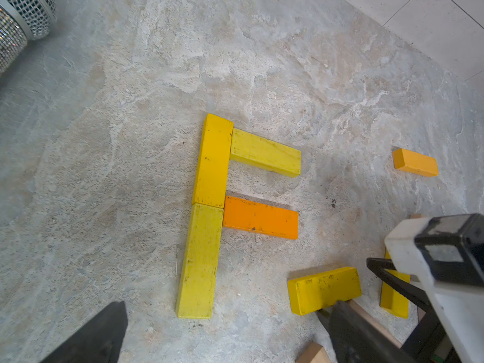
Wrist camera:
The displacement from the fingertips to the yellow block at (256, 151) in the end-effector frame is 31 mm right, 17 mm up and 156 mm forward.
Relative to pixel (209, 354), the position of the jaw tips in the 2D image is higher.
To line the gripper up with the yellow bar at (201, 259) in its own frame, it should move 22 mm left and 45 mm down.
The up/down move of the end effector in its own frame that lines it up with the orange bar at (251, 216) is 30 mm down.
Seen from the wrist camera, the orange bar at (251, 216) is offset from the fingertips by 24 mm right.
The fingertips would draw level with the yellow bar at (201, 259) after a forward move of 74 mm.
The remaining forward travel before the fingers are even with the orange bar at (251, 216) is 111 mm.
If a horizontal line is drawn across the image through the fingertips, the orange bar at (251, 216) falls above it.
